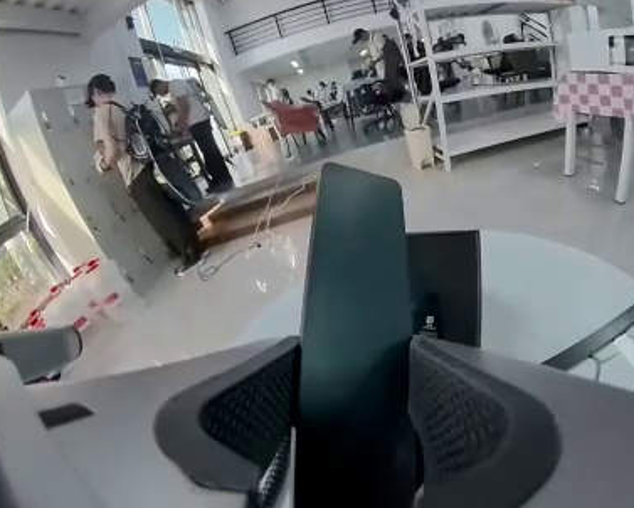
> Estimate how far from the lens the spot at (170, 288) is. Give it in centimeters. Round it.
The camera is 203 centimeters from the spot at (170, 288).
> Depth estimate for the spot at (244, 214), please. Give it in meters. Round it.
It's 2.48 meters away.
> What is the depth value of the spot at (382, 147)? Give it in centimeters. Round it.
Estimated at 246 centimeters.
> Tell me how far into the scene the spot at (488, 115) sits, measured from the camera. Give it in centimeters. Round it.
Around 243 centimeters.
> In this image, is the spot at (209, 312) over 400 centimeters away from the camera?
No
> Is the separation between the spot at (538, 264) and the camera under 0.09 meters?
No
